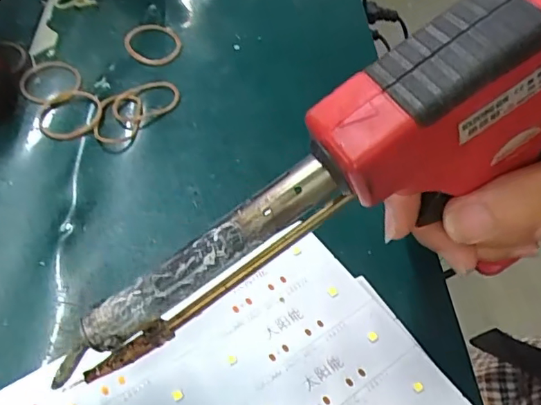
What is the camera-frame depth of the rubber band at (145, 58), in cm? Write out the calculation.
Opposite edges: (123, 44), (182, 44)
True span parallel to the image plane ~ 3.4 cm
Span in the image = 182 - 123 = 59 px
Focal length ~ 530 px
Depth = focal length * true span / span in the image = 530 * 3.4 / 59 = 30.5 cm
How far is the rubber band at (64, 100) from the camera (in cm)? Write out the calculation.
Opposite edges: (40, 114), (101, 114)
True span parallel to the image plane ~ 3.1 cm
Span in the image = 101 - 40 = 61 px
Depth = focal length * true span / span in the image = 530 * 3.1 / 61 = 26.9 cm
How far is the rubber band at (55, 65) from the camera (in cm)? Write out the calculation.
Opposite edges: (21, 92), (76, 68)
True span parallel to the image plane ~ 3.2 cm
Span in the image = sqrt((76 - 21)**2 + (92 - 68)**2) = 60 px
Depth = focal length * true span / span in the image = 530 * 3.2 / 60 = 28.3 cm
